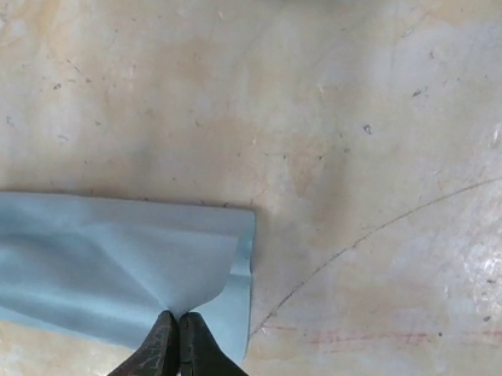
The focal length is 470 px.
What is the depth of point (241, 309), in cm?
18.0
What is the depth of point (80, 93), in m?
0.18
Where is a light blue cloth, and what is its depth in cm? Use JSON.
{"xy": [87, 266], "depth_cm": 17.6}
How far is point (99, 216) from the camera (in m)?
0.18
